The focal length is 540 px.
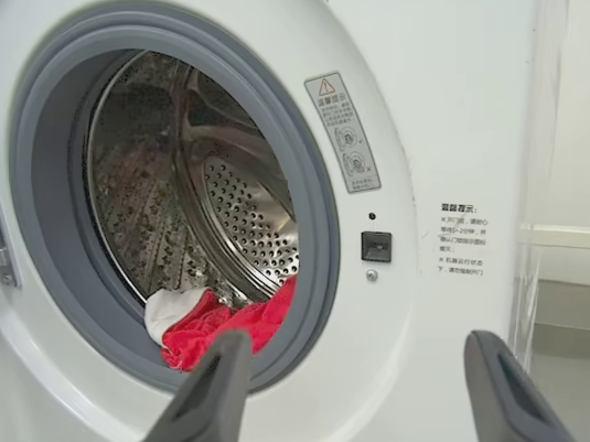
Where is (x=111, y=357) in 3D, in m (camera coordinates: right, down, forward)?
(-0.190, 0.141, 0.556)

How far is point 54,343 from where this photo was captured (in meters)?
0.591

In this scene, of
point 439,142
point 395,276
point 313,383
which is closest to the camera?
point 439,142

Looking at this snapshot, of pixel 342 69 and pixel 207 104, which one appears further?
pixel 207 104

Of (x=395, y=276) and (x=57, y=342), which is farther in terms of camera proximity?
(x=57, y=342)

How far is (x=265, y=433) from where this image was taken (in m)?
0.488

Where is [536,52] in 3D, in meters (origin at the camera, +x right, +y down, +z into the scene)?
(0.135, -0.095, 0.309)

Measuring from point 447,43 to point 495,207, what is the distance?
100mm

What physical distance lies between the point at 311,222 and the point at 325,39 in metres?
0.124

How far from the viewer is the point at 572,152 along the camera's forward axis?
122.5 cm

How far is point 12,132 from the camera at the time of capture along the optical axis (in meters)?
0.533

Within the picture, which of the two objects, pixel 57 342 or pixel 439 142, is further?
pixel 57 342

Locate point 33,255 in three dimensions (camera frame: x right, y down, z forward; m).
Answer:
(-0.264, 0.036, 0.564)

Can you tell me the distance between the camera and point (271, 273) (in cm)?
91.1

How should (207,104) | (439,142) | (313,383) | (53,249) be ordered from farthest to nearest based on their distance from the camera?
1. (207,104)
2. (53,249)
3. (313,383)
4. (439,142)

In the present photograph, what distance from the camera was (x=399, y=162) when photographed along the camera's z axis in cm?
36.7

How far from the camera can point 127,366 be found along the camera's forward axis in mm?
550

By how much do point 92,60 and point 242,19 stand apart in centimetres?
16.4

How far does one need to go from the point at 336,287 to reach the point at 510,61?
20.0 cm

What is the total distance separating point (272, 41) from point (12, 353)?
0.449 metres

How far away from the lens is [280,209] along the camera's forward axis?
2.812 feet

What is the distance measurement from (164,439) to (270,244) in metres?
0.824

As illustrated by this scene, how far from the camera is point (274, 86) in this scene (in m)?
0.406
